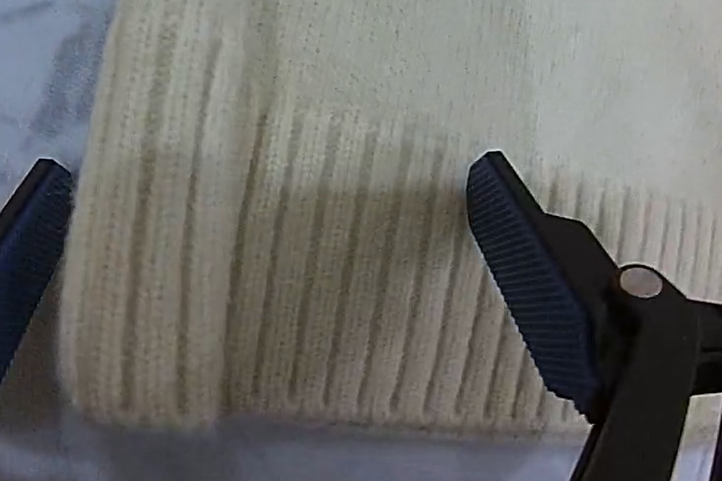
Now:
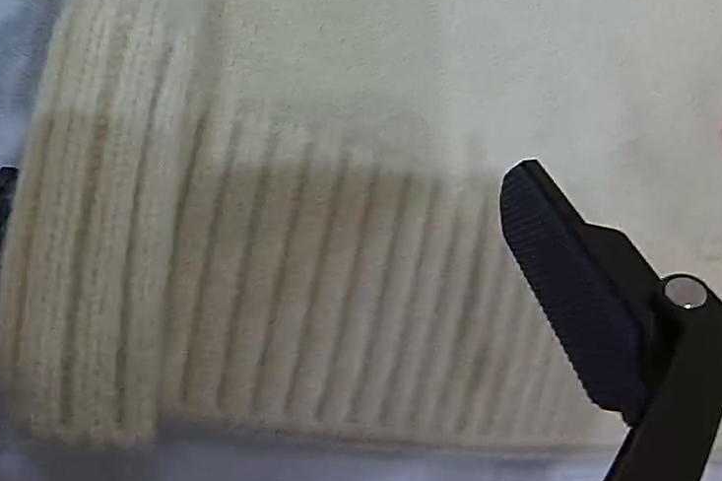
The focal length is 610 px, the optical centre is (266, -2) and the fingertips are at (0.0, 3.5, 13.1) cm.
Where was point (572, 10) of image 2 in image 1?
out of view
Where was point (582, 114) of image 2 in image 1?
[645, 87]
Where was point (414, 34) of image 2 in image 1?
[466, 21]
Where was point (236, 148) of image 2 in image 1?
[297, 143]
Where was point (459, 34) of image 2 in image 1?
[512, 16]
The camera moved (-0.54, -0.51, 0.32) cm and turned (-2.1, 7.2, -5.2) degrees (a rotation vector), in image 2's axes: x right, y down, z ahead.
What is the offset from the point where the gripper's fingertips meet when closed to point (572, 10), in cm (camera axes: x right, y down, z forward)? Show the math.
Same point in image 1: out of view, so can't triangulate
Depth by eye ≈ 15.8 cm
Right of the camera ≈ 8.7 cm
Down from the camera ≈ 0.3 cm
From the fingertips = (right, down, depth) - fingertips = (8.7, 0.3, 15.8) - (0.0, 3.5, 13.1) = (8.7, -3.2, 2.7) cm
Between the fingers? no
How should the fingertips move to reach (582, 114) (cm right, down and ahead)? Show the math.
Same point in image 1: (645, 87)
Lens distortion: too large to triangulate
Depth by eye ≈ 14.6 cm
Right of the camera ≈ 8.5 cm
Down from the camera ≈ 3.1 cm
From the fingertips = (right, down, depth) - fingertips = (8.5, 3.1, 14.6) - (0.0, 3.5, 13.1) = (8.5, -0.4, 1.5) cm
Between the fingers? no
